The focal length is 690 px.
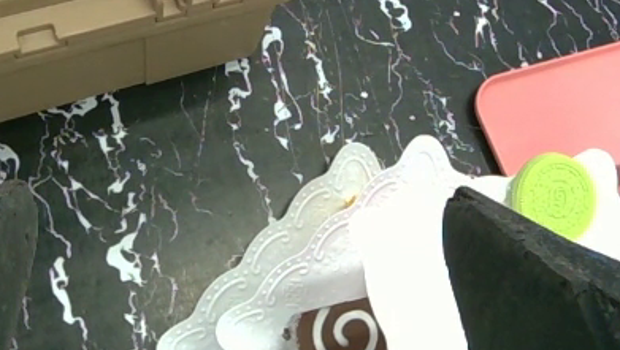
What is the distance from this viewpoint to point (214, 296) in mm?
537

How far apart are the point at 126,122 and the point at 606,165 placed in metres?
0.383

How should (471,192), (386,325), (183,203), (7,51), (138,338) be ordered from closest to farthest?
1. (471,192)
2. (386,325)
3. (7,51)
4. (138,338)
5. (183,203)

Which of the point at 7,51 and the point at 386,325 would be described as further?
the point at 7,51

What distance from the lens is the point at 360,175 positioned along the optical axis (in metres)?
0.597

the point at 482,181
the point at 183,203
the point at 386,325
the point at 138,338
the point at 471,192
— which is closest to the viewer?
the point at 471,192

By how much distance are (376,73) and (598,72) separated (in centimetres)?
22.6

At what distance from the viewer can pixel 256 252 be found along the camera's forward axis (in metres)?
0.554

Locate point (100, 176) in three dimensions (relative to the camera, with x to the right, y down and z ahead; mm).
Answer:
(-176, 1, 565)

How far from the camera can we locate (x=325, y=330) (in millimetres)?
408

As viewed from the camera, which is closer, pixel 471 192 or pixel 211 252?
pixel 471 192

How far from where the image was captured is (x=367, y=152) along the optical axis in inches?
23.51

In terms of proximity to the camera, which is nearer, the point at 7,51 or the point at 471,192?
the point at 471,192

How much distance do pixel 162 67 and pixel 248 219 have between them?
0.481 ft

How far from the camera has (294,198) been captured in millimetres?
596

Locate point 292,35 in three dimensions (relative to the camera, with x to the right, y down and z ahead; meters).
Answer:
(-0.017, -0.132, 0.640)

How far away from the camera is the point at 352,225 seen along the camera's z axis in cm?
31.9

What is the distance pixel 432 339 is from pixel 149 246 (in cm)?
31.1

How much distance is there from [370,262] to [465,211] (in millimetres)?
178

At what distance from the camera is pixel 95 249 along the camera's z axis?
0.549 meters

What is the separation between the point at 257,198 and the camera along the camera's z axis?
589mm

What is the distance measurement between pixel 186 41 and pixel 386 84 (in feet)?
0.681

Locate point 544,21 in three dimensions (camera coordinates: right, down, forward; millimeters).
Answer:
(236, -156, 703)
